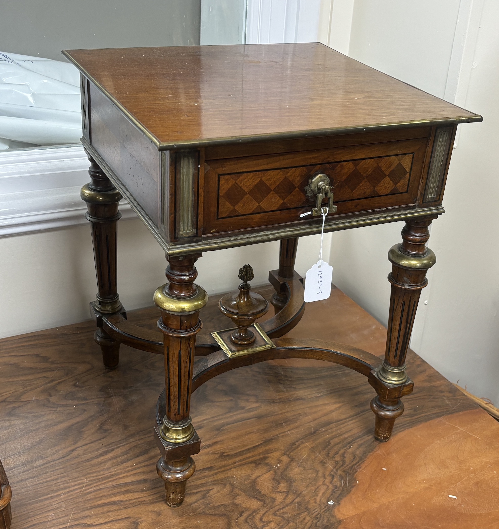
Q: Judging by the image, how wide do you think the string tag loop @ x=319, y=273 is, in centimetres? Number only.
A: 3.2
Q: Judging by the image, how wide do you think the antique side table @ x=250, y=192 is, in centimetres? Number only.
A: 44.4
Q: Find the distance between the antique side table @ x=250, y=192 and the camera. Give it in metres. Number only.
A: 1.043
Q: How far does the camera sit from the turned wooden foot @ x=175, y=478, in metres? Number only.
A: 1.170
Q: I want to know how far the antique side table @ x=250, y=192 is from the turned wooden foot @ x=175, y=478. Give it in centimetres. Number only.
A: 38.4
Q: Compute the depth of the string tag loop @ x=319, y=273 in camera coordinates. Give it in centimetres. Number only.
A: 115.8
